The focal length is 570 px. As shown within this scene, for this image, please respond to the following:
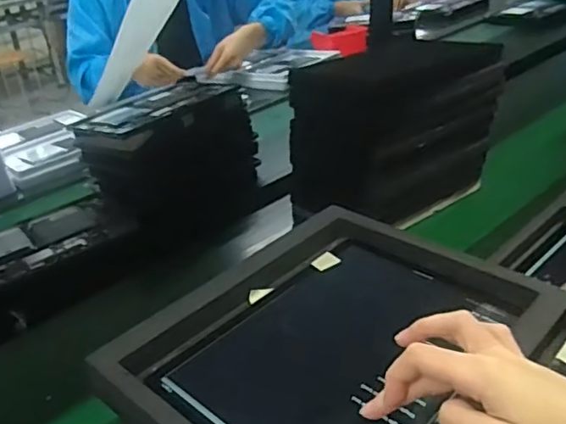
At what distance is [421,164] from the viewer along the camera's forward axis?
0.760 metres

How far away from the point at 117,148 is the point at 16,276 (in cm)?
23.3

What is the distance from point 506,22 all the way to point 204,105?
1.167 meters

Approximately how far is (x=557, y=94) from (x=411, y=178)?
2.606 feet

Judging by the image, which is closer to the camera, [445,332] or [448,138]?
[445,332]

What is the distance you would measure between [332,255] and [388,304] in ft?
0.244

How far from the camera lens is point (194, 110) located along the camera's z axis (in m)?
0.892

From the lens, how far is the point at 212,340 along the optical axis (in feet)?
1.423

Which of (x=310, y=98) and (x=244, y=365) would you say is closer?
(x=244, y=365)

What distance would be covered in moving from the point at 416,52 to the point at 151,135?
0.381 meters

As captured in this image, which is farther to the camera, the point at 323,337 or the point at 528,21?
the point at 528,21

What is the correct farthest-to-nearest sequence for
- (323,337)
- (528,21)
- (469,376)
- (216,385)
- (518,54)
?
1. (528,21)
2. (518,54)
3. (323,337)
4. (216,385)
5. (469,376)

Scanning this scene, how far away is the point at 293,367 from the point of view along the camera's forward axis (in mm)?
421

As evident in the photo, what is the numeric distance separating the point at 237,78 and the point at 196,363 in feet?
3.713

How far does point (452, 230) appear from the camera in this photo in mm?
952

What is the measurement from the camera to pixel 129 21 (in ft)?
3.955

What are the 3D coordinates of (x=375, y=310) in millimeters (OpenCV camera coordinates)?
(74, 80, 470)

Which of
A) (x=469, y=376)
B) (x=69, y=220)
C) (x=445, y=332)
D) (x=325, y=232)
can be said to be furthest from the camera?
(x=69, y=220)

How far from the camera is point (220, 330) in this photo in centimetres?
44.4

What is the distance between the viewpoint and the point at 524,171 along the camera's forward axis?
1012 millimetres

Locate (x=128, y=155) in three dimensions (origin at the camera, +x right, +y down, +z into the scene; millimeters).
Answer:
(-224, -81, 818)

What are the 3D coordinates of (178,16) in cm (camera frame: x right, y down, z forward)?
(-27.7, -51.0, 151.4)

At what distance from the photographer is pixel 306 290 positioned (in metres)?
0.489
